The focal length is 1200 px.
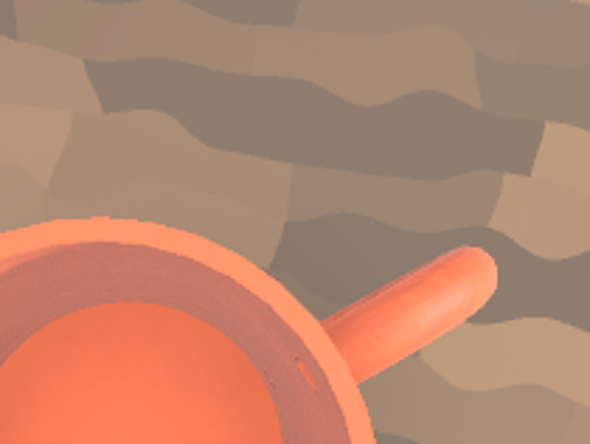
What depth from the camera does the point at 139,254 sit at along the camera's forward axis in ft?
0.551

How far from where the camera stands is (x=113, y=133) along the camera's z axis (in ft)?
0.891

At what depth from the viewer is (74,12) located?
275mm

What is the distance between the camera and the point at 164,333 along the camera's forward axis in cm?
26.3

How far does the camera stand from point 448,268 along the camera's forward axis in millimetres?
180

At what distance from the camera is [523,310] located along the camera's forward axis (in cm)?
27.5
